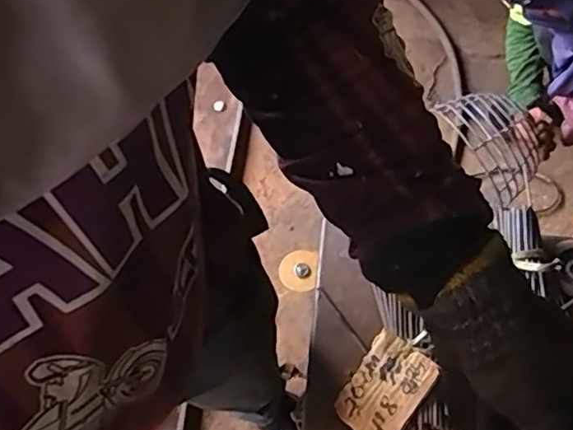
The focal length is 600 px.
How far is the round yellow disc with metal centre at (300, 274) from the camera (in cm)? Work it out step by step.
Edges: (297, 249), (297, 292)
Actual size ≈ 8.9 cm
Size in pixels = 292 − 249 = 43 px
Depth = focal length × actual size ÷ size in pixels = 600 × 8.9 ÷ 43 = 124.2 cm
